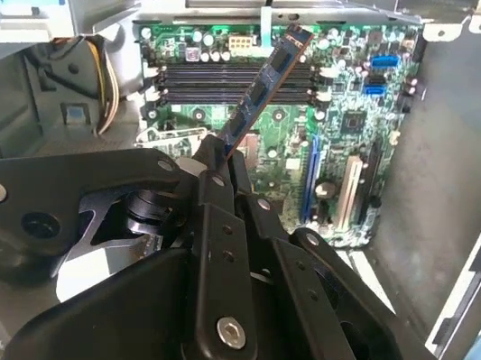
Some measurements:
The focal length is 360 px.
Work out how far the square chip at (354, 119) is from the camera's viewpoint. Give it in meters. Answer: It's about 0.337 meters away.
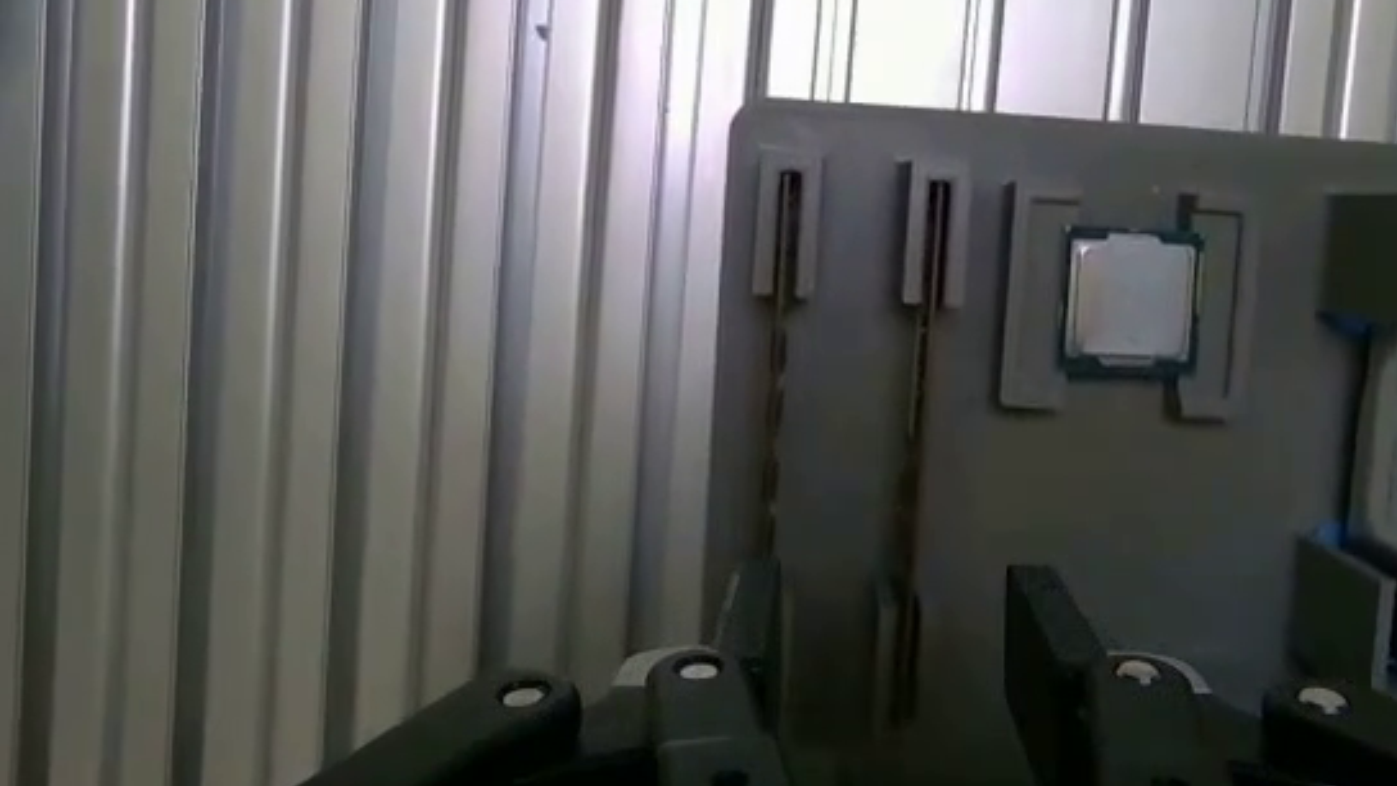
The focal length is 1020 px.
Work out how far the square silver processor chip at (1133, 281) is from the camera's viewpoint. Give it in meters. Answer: It's about 0.255 meters away.
